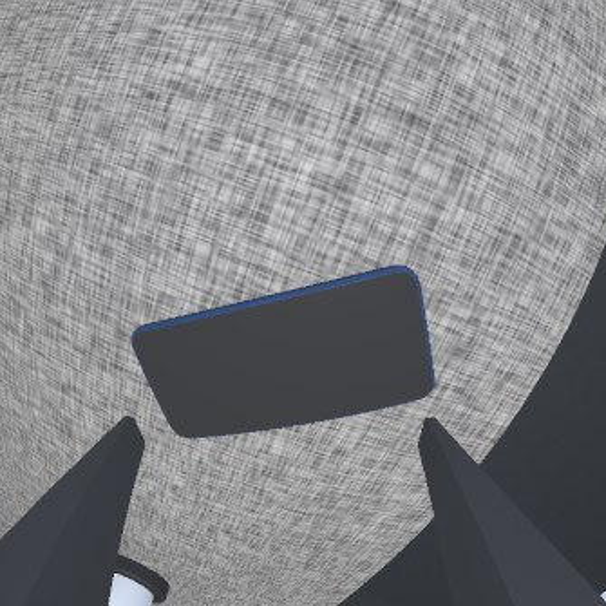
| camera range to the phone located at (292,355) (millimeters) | 176 |
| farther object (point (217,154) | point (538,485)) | point (538,485) |
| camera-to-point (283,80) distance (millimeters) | 141 |
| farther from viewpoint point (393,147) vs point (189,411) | point (189,411) |
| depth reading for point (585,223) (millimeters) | 149 |
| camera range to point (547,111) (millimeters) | 133 |
